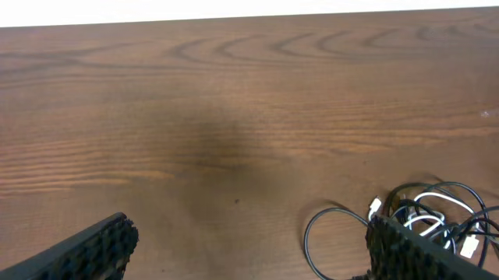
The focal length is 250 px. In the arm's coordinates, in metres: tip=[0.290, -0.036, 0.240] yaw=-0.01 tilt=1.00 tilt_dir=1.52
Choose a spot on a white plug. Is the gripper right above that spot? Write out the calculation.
White plug: at (470, 245)
Going straight down, the gripper lands at: (235, 273)
Gap right in the image ≈ 0.312 m
Gap up in the image ≈ 0.035 m
Image right, in the arm's axes = (cos(yaw), sin(yaw)) = (cos(-0.01), sin(-0.01)) = (1.000, -0.010)
Image up, in the arm's axes = (-sin(yaw), cos(yaw)) = (0.010, 1.000)
Move = gap right · image right + gap up · image up = 0.312 · (1.000, -0.010) + 0.035 · (0.010, 1.000) = (0.312, 0.032) m
Goal = tip + move = (0.290, -0.036) + (0.312, 0.032) = (0.602, -0.004) m
Length of the move = √(0.312² + 0.032²) = 0.314 m
Lined up (within 0.02 m)? 0.314 ≥ 0.02, so no
